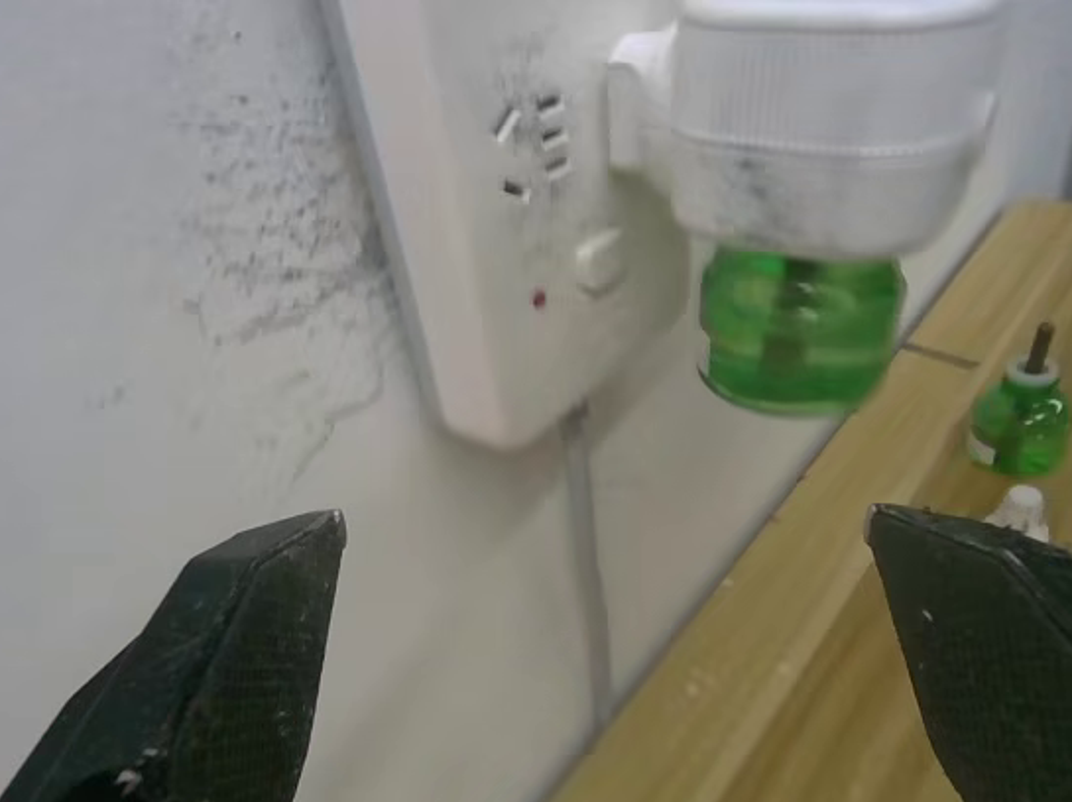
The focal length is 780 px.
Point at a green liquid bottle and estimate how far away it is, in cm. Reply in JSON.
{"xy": [797, 327], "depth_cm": 17.0}
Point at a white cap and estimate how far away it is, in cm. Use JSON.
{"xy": [1017, 510], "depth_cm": 35.0}
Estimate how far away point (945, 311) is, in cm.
51.7
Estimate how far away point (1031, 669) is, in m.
0.07
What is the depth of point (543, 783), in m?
0.32
